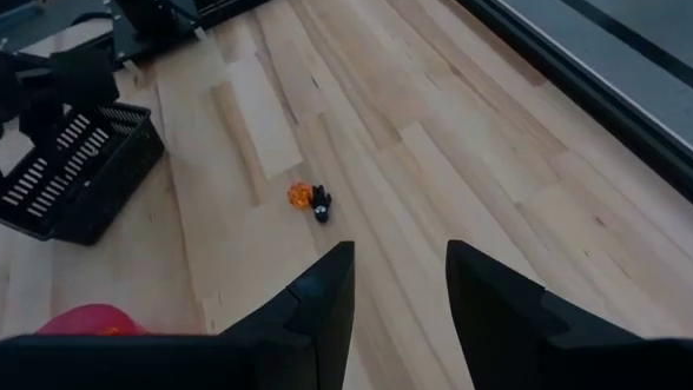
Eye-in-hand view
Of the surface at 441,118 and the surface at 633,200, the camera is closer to the surface at 633,200.
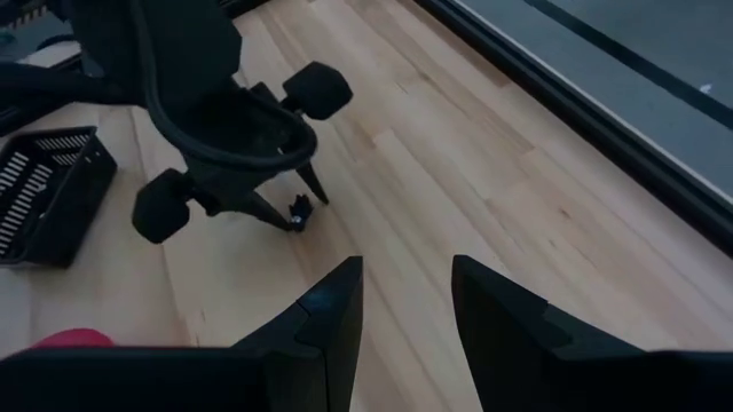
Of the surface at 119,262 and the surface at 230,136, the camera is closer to the surface at 230,136.
